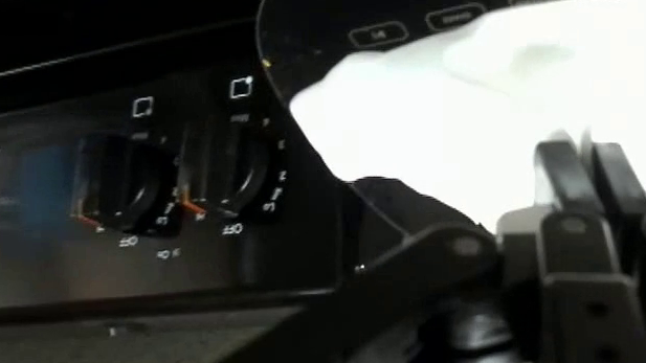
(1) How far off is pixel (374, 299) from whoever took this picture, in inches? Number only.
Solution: 4.3
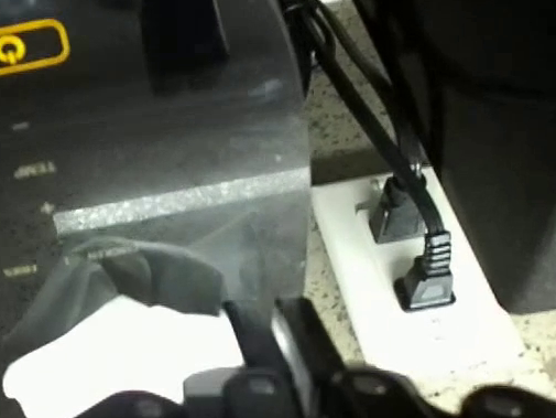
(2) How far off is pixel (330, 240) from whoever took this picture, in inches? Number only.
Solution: 16.4
